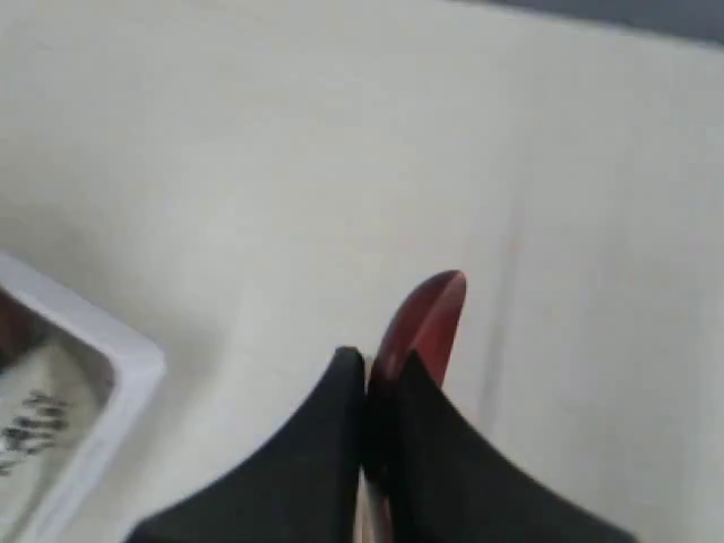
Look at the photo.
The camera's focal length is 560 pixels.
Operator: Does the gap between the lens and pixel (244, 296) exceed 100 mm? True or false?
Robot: True.
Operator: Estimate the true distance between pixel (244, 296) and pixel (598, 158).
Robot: About 239 mm.
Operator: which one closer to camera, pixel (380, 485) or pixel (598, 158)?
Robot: Closer: pixel (380, 485)
